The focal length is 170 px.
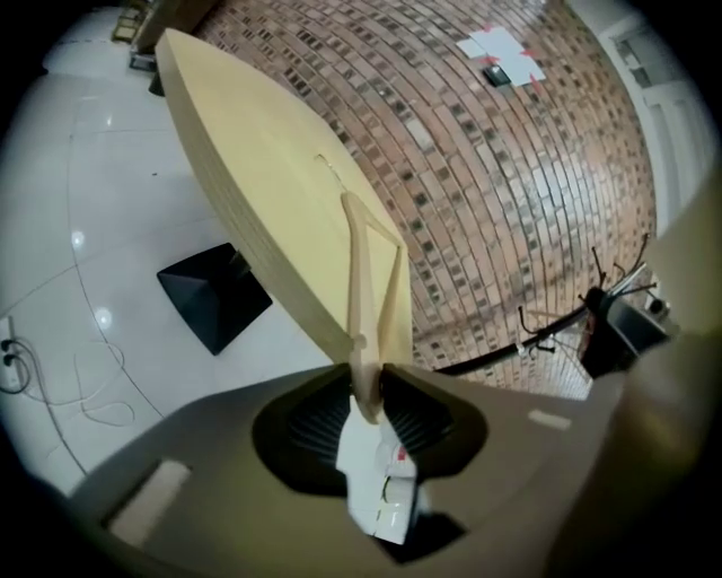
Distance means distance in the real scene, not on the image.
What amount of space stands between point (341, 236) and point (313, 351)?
0.973m

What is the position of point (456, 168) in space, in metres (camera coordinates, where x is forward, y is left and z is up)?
(0.493, -0.334, 0.418)

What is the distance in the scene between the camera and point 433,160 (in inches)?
19.72

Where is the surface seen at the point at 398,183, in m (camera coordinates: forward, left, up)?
(0.567, -0.133, 0.378)

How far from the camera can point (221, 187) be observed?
83mm

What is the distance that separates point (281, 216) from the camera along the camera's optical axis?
108 millimetres

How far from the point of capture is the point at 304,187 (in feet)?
0.494

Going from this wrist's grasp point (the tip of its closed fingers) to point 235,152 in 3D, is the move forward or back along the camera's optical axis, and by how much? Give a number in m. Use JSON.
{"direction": "back", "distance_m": 0.024}

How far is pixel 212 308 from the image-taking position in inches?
22.59

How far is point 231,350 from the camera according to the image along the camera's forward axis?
0.599 m

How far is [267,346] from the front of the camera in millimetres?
755

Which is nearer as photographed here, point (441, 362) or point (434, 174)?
point (434, 174)

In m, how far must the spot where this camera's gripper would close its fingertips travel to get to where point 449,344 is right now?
0.902

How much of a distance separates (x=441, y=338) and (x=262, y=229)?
3.052 ft

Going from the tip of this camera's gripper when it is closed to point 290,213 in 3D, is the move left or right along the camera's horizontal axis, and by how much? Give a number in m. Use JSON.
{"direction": "left", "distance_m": 0.063}

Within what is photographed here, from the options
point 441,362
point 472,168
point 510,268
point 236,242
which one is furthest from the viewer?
point 441,362

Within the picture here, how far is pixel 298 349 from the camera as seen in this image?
90.0 cm

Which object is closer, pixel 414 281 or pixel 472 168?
pixel 472 168

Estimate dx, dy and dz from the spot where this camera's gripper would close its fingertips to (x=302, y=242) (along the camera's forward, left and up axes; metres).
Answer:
(0.009, 0.052, 0.085)

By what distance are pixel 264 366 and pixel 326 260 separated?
817 mm

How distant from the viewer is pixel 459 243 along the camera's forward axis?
609mm

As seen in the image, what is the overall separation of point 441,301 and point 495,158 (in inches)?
24.71

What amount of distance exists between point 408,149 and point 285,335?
102.8 centimetres

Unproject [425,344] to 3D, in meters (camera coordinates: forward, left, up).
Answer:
(0.870, -0.345, -0.326)

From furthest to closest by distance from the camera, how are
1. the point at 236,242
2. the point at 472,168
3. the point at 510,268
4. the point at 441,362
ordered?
1. the point at 441,362
2. the point at 510,268
3. the point at 472,168
4. the point at 236,242

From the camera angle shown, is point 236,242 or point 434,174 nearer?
point 236,242

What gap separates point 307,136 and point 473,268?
71.6 centimetres
